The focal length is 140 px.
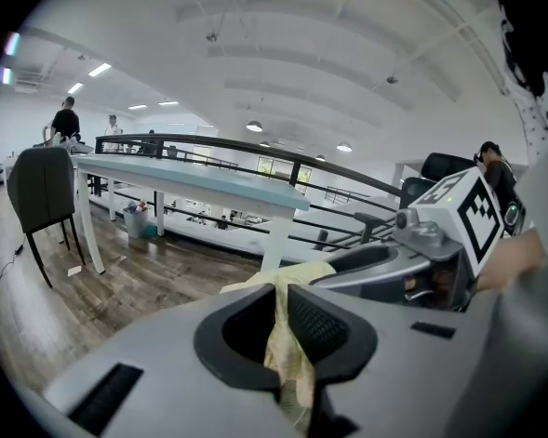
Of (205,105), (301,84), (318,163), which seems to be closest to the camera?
(318,163)

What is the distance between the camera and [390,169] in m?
3.367

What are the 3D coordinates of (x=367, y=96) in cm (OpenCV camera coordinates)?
(249.3, -333.3, 252.8)

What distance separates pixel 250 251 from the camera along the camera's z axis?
4.361 ft

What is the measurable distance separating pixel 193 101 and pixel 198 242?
4.090 meters

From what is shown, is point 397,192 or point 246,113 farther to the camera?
point 246,113

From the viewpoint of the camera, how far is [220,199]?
34.4 cm

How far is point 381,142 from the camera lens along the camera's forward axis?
362.4 cm

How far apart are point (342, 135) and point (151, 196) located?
651.1cm

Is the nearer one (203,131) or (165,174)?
(165,174)

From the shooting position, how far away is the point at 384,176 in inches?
142.45

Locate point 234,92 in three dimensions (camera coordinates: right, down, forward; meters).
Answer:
(-1.415, -4.373, 3.722)

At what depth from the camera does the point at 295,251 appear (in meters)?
1.448

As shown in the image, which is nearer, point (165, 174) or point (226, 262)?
point (165, 174)

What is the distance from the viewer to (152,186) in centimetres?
34.4

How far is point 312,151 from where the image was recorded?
21.717 feet

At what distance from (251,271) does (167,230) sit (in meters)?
0.995

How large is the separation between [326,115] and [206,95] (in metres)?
4.063

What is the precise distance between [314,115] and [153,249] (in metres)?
5.837

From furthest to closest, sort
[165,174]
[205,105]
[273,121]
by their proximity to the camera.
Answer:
[273,121] > [205,105] > [165,174]

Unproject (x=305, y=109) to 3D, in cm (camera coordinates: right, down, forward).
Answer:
(108.7, -389.5, 405.7)

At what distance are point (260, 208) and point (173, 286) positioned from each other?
0.928 m

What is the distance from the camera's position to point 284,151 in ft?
3.672
